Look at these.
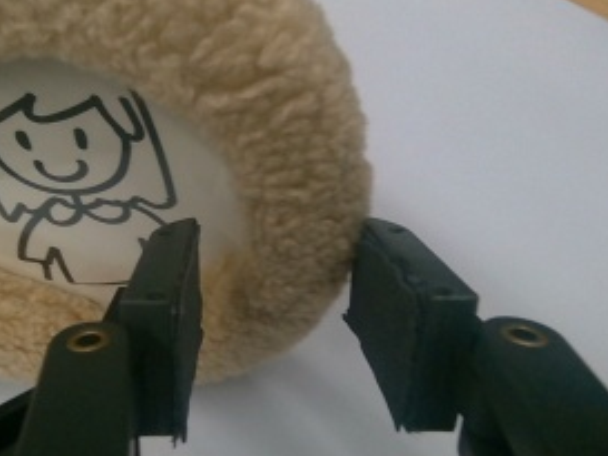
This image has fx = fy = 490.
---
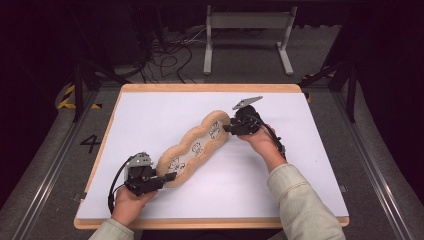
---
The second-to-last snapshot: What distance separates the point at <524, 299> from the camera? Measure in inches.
7.2 in

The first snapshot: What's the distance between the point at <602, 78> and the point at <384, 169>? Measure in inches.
4.5 in

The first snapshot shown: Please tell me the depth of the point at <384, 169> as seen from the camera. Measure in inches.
8.0 in

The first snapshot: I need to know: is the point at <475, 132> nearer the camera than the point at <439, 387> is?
no

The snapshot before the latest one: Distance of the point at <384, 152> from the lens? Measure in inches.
8.1 in

